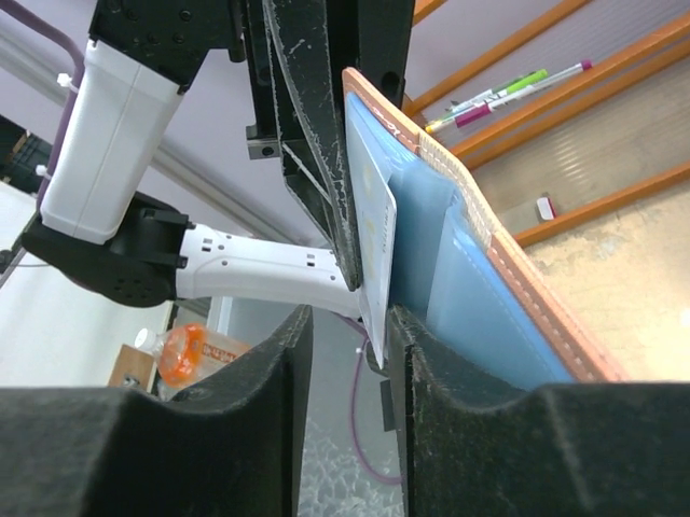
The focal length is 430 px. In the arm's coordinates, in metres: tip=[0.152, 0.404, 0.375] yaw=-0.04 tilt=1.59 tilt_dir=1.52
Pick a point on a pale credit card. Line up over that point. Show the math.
Pale credit card: pixel (373, 242)
Going straight down, the gripper lands at: (612, 488)
Gap right in the picture ≈ 0.018 m (as if seen from straight overhead; perspective puts the point's pixel left of the landing spot)
Gap up in the picture ≈ 0.016 m
Picture right, in the arm's axes = (cos(yaw), sin(yaw)) = (cos(-0.04), sin(-0.04)) = (0.999, -0.040)
Picture up, in the arm's axes = (-sin(yaw), cos(yaw)) = (0.040, 0.999)
Move = gap right × picture right + gap up × picture up = 0.018 × (0.999, -0.040) + 0.016 × (0.040, 0.999) = (0.019, 0.015) m
Goal = tip + move = (0.152, 0.404) + (0.019, 0.015) = (0.171, 0.419) m
Length of the move = √(0.019² + 0.015²) = 0.024 m
Lined up before the move (within 0.02 m)? 0.024 ≥ 0.02, so no
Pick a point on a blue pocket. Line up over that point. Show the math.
Blue pocket: pixel (474, 291)
Going straight down, the gripper lands at: (612, 488)
Gap right in the picture ≈ 0.051 m (as if seen from straight overhead; perspective puts the point's pixel left of the landing spot)
Gap up in the picture ≈ -0.024 m (as if seen from straight overhead; perspective puts the point's pixel above the landing spot)
Picture right, in the arm's axes = (cos(yaw), sin(yaw)) = (cos(-0.04), sin(-0.04)) = (0.999, -0.040)
Picture up, in the arm's axes = (-sin(yaw), cos(yaw)) = (0.040, 0.999)
Move = gap right × picture right + gap up × picture up = 0.051 × (0.999, -0.040) + (-0.024) × (0.040, 0.999) = (0.050, -0.026) m
Goal = tip + move = (0.152, 0.404) + (0.050, -0.026) = (0.202, 0.378) m
Length of the move = √(0.050² + (-0.026)²) = 0.056 m
Lined up before the move (within 0.02 m)? 0.056 ≥ 0.02, so no
